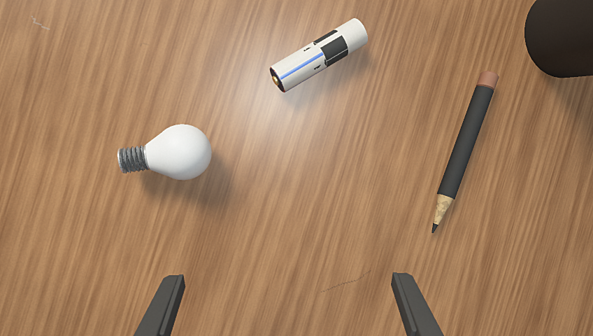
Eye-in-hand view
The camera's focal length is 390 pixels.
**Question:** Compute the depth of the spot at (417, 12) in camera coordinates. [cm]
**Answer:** 21.1

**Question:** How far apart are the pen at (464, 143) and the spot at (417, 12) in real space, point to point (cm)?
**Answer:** 7.6

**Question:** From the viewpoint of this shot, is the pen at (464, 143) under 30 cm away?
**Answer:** Yes

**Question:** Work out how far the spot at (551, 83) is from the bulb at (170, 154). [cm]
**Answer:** 21.8

